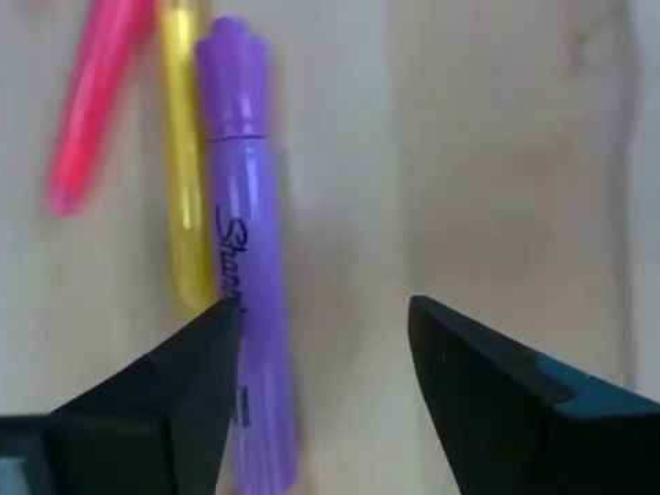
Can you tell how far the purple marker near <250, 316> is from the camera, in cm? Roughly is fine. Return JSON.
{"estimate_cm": 11}
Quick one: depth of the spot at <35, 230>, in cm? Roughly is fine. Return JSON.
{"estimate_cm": 12}
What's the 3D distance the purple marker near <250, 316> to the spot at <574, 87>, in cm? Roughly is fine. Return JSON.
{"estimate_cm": 10}
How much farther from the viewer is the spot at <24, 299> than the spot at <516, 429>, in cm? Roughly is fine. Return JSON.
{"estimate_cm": 6}
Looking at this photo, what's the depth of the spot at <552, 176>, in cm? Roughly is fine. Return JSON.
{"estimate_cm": 12}
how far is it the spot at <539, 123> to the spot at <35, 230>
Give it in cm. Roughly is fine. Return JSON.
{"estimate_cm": 14}
